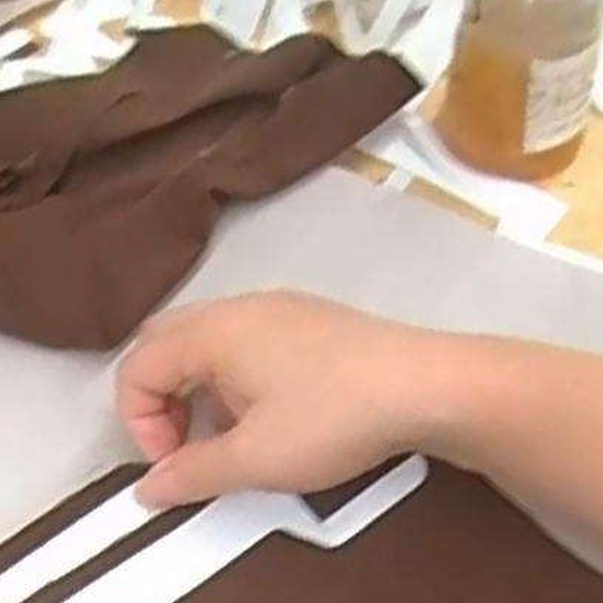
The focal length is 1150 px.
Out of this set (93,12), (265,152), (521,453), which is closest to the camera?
(521,453)

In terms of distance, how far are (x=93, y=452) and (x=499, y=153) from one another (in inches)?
8.88

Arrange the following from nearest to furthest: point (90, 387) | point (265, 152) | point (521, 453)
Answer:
point (521, 453) → point (90, 387) → point (265, 152)

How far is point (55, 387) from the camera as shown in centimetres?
44.2

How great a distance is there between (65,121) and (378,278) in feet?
0.519

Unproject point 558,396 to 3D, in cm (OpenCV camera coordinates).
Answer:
(8.1, 3.0, 36.5)

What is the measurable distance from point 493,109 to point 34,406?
9.14 inches

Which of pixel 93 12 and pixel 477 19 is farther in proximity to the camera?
pixel 93 12

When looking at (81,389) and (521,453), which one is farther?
(81,389)

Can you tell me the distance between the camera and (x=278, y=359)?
377 mm

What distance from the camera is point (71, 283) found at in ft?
1.513

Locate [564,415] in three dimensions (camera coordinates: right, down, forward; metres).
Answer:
(0.083, 0.036, 0.363)

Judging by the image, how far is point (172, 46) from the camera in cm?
54.6

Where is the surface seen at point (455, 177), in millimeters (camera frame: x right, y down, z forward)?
(68, -55, 517)

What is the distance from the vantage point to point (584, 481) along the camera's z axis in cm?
37.0

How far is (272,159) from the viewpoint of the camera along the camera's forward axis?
498 millimetres

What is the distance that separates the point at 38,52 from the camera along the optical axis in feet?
1.884

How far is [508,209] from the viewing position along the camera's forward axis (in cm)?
50.8

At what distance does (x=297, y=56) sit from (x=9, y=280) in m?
0.160

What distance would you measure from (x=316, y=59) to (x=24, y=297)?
16.6cm

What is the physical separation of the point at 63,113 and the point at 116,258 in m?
0.078

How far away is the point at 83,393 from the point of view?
0.438m

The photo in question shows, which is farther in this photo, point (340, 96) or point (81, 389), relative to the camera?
point (340, 96)
